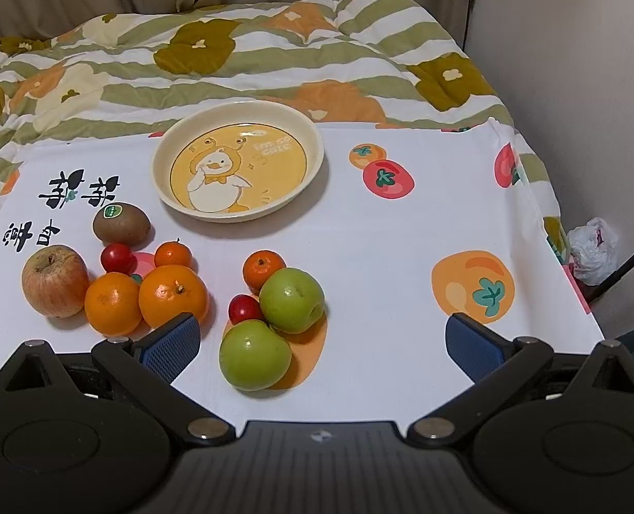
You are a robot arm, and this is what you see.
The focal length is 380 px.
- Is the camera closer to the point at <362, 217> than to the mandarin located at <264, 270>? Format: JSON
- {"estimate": false}
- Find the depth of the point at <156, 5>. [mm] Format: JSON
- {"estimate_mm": 1075}
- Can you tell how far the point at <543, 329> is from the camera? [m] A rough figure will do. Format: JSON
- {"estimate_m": 0.30}
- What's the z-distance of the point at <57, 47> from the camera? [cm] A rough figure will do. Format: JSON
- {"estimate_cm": 108}
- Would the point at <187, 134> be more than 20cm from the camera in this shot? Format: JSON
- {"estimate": true}
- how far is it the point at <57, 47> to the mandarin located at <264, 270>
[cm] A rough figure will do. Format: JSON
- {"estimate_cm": 148}
